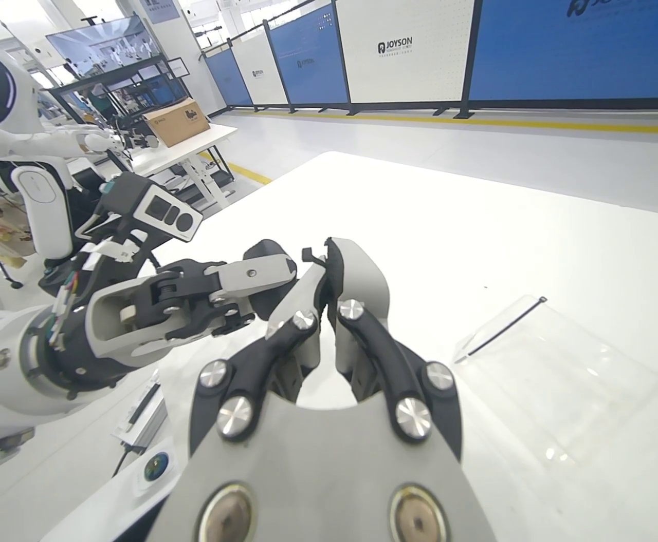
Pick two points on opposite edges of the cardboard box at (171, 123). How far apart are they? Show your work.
Physical size ≈ 30.5 cm
Edges: (153, 132), (201, 110)
Apparent size = √((201 - 153)² + (132 - 110)²) = 53 px
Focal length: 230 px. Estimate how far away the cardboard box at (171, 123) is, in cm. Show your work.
Distance from the camera = focal length × physical size / apparent size = 230 × 30.5 / 53 = 132.4 cm
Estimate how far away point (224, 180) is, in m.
2.285
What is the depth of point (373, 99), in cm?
248.4
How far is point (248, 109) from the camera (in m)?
4.124
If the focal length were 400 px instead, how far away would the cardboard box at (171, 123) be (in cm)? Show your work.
Distance from the camera = focal length × physical size / apparent size = 400 × 30.5 / 53 = 230.2 cm
